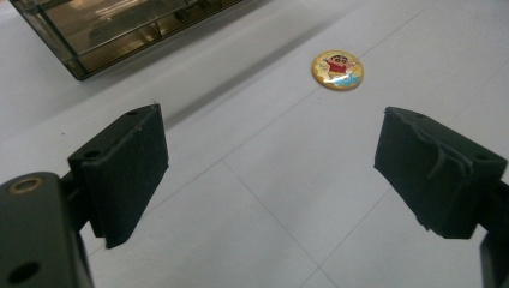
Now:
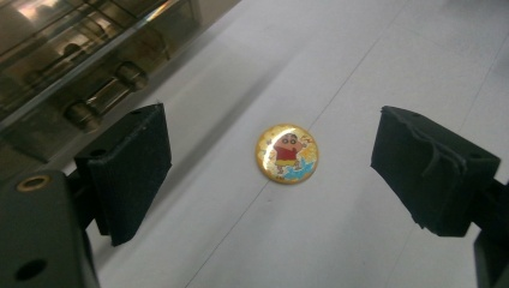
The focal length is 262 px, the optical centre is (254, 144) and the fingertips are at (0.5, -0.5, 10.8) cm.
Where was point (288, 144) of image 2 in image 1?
[339, 62]
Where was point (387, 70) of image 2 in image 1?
[430, 30]
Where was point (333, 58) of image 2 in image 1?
[384, 16]
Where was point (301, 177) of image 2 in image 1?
[348, 85]
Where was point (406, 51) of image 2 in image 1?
[450, 19]
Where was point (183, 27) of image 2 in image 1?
out of view
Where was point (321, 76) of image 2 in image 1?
[372, 27]
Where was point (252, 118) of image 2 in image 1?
[312, 45]
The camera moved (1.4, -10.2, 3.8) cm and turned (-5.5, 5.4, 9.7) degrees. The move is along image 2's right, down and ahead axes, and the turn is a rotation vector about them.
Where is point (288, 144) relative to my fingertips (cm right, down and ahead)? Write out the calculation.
Match in image 1: (339, 62)
Lens distortion: small
With the camera's turn undone = (339, 62) rotated by (5.5, -5.4, -9.7) degrees = (298, 24)
Parallax in y = 24 - 144 = -120 px
Pixels from centre = 24 - 144 = -120 px
Depth = (focal length * move down - pixels from centre * move ahead) / parallax = (262 * (-10.2) - (-120) * 3.8) / (-120) = (-2672.4 - (-456)) / (-120) = -2216.4 / (-120) = 18.5 cm
Right of the camera = (x - centre x) * depth / focal length = (288 - 254) * 18.5 / 262 = 2.4 cm
Down from the camera = (y - centre y) * depth / focal length = (144 - 144) * 18.5 / 262 = 0.0 cm
From the fingertips = (right, down, depth) - fingertips = (2.4, 0.0, 18.5) - (0.5, -0.5, 10.8) = (1.9, 0.5, 7.7) cm
If I closed now, would that point be between the fingertips? no
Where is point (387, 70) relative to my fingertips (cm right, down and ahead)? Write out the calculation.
Match in image 1: (430, 30)
Lens distortion: small
With the camera's turn undone = (430, 30) rotated by (5.5, -5.4, -9.7) degrees = (381, -21)
Parallax in y = -21 - 70 = -91 px
Pixels from centre = -21 - 144 = -165 px
Depth = (focal length * move down - pixels from centre * move ahead) / parallax = (262 * (-10.2) - (-165) * 3.8) / (-91) = (-2672.4 - (-627)) / (-91) = -2045.4 / (-91) = 22.5 cm
Right of the camera = (x - centre x) * depth / focal length = (387 - 254) * 22.5 / 262 = 11.4 cm
Down from the camera = (y - centre y) * depth / focal length = (70 - 144) * 22.5 / 262 = -6.4 cm
From the fingertips = (right, down, depth) - fingertips = (11.4, -6.4, 22.5) - (0.5, -0.5, 10.8) = (10.9, -5.9, 11.7) cm
If I closed now, would that point be between the fingertips? no
